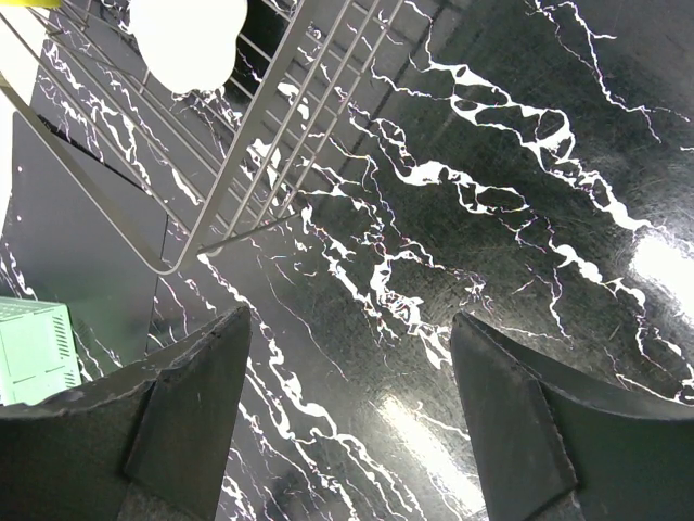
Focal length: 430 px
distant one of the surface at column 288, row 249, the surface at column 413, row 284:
the surface at column 288, row 249
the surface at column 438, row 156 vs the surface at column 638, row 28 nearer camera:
the surface at column 638, row 28
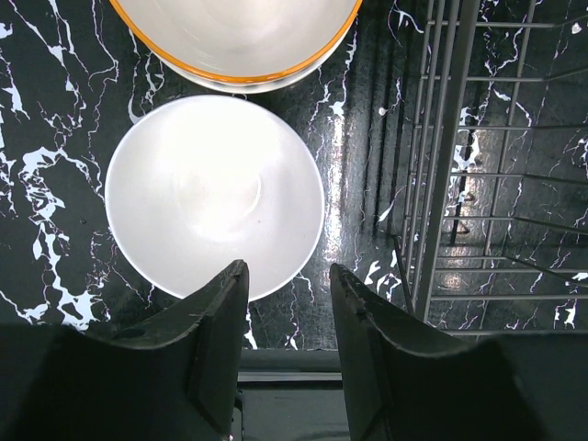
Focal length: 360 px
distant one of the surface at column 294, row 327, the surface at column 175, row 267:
the surface at column 294, row 327
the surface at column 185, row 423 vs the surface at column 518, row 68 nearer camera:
the surface at column 185, row 423
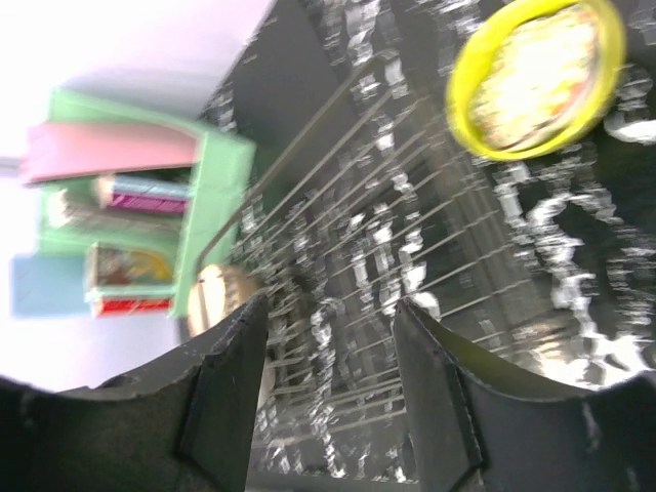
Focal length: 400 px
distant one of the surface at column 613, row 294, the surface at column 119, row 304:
the surface at column 119, row 304
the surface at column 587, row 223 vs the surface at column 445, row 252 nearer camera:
the surface at column 587, row 223
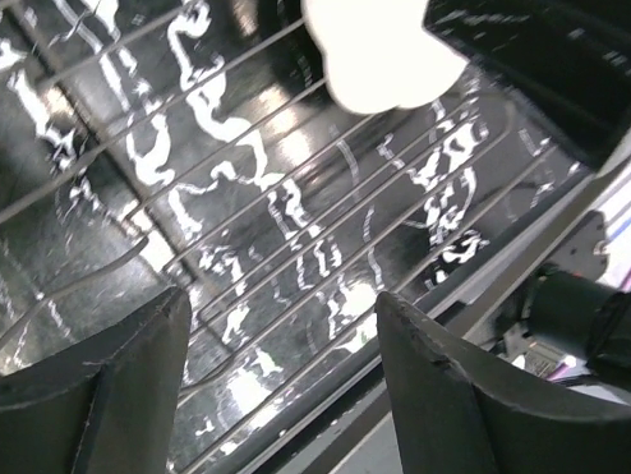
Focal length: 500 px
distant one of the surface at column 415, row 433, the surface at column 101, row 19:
the surface at column 101, row 19
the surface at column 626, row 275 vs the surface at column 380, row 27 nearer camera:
the surface at column 380, row 27
